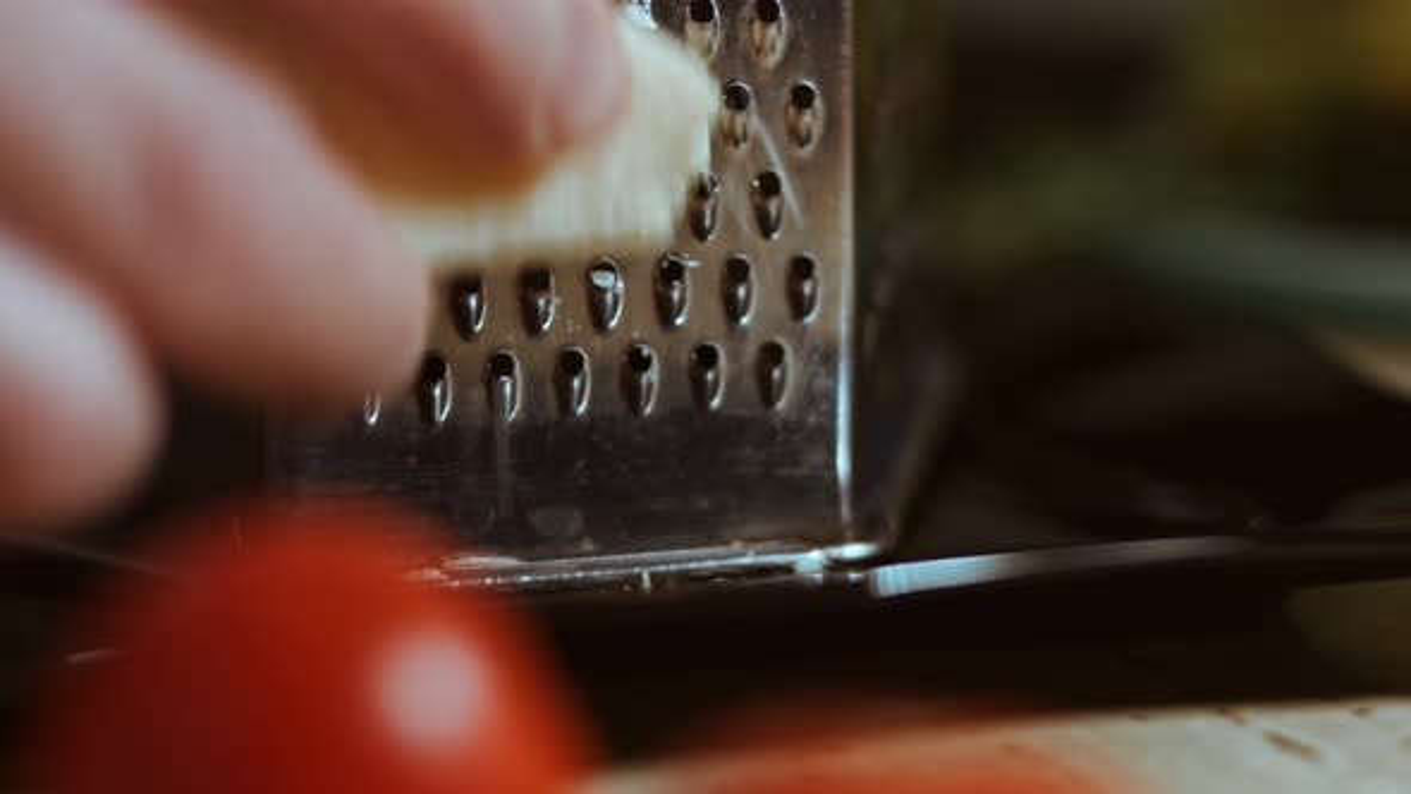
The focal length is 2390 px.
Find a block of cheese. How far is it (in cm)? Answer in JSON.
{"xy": [589, 178], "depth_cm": 28.4}
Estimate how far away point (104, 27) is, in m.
0.247
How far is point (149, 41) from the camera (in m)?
0.250
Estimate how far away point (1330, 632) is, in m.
0.323
